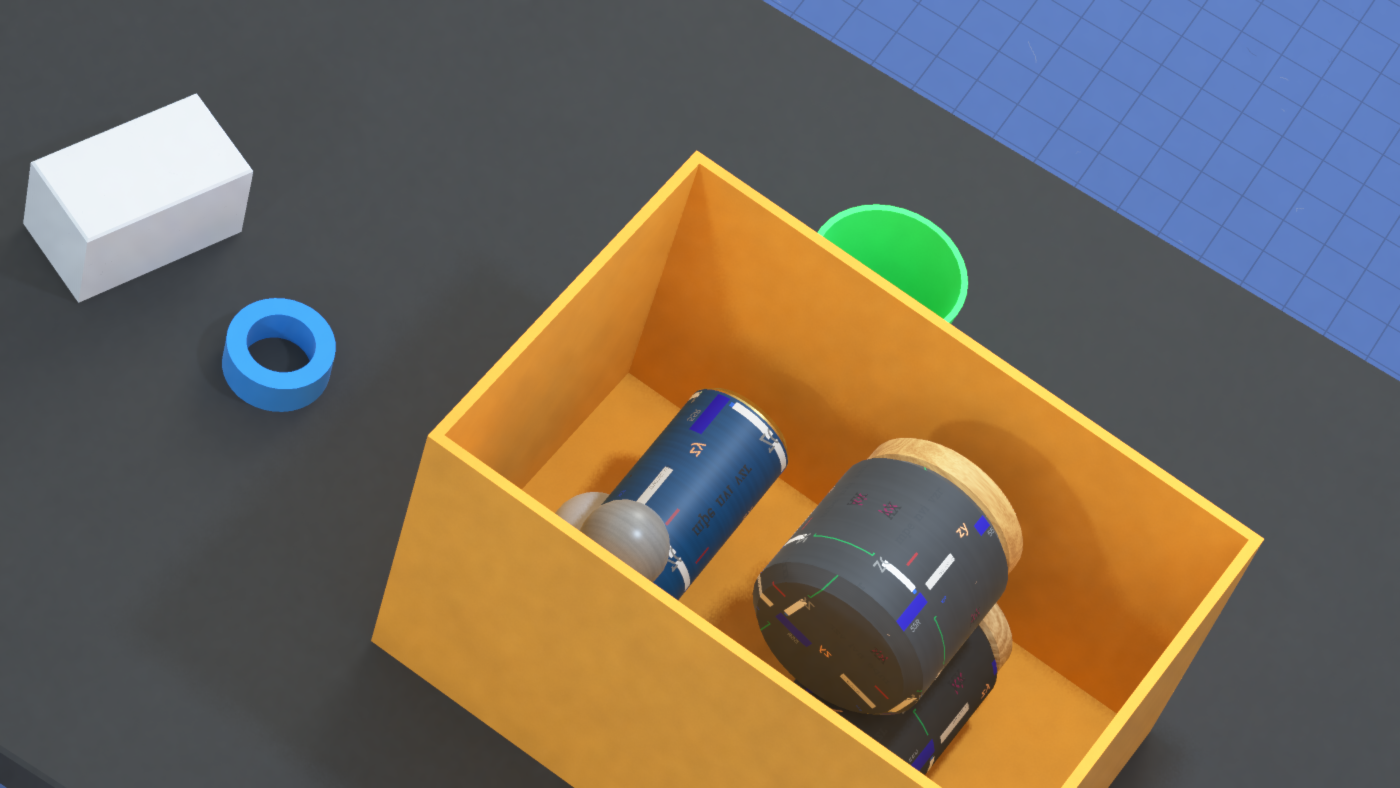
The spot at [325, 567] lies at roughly 1.93 m from the camera.
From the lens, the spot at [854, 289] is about 1.88 m away.
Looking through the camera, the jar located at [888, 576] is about 1.80 m away.
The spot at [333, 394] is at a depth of 1.98 m.
